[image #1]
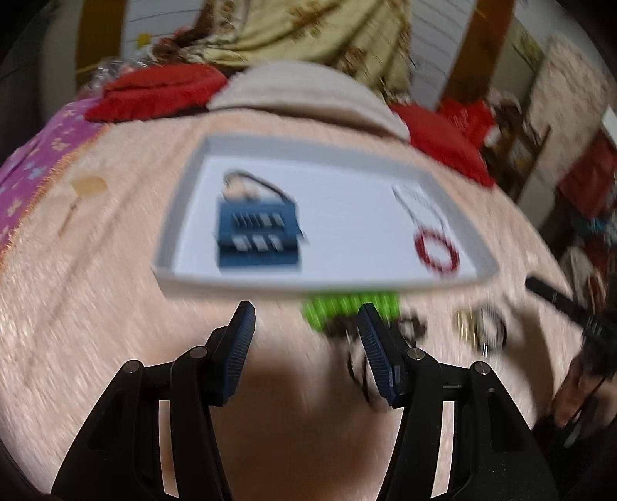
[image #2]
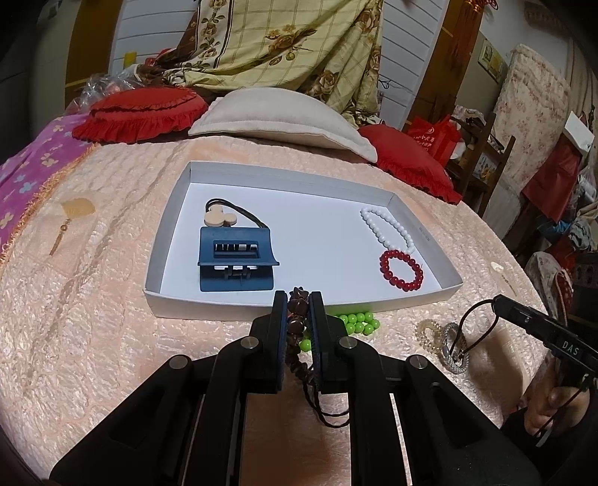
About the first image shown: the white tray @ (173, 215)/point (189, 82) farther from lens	Point (189, 82).
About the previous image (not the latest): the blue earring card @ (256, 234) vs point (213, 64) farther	Point (213, 64).
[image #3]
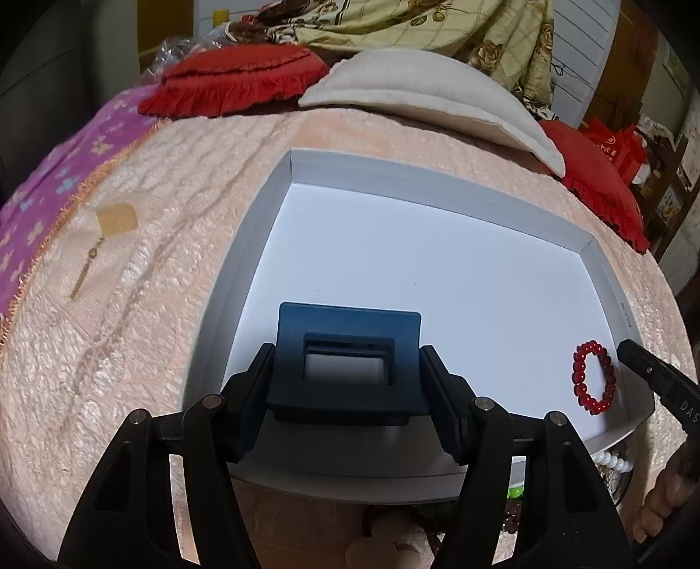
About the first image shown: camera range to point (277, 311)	157 millimeters.
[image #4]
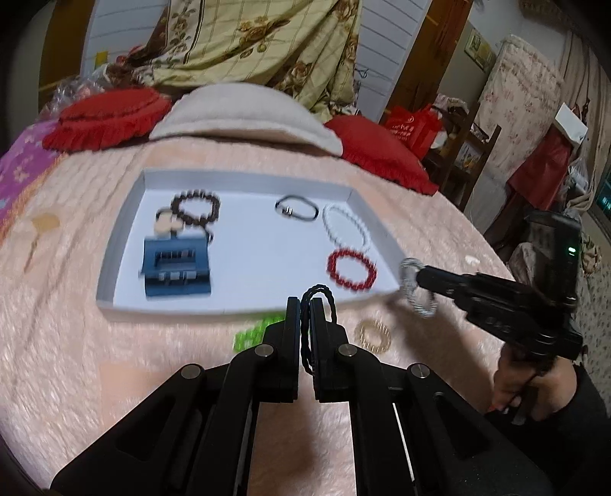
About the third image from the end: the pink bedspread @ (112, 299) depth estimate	137 millimeters.
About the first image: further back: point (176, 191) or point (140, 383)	Point (176, 191).
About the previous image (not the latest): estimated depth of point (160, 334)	119 millimeters.
